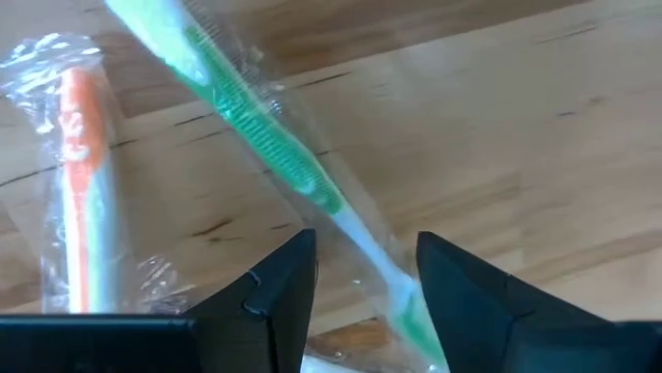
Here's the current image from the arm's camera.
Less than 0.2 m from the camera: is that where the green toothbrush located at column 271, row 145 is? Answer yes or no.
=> yes
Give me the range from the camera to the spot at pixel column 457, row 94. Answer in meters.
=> That's 0.101 m.
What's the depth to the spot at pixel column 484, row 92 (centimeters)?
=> I'd say 10.2 cm.
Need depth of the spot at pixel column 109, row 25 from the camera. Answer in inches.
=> I'd estimate 3.1 in.
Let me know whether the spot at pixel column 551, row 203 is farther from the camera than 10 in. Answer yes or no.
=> no
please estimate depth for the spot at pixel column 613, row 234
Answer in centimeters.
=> It's 13.1 cm away.
